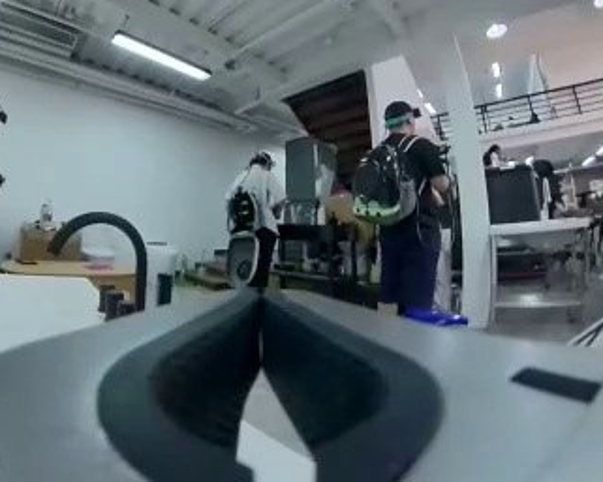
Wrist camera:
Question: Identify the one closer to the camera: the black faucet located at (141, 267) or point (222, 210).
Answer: the black faucet located at (141, 267)

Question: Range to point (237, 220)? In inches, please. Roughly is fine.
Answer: around 99 in

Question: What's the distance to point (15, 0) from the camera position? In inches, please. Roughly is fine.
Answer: around 44 in

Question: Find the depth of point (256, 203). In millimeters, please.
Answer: around 2414 mm

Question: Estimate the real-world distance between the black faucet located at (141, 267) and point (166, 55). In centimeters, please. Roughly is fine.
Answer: around 257 cm

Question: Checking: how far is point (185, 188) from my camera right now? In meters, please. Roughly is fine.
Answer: around 3.81 m

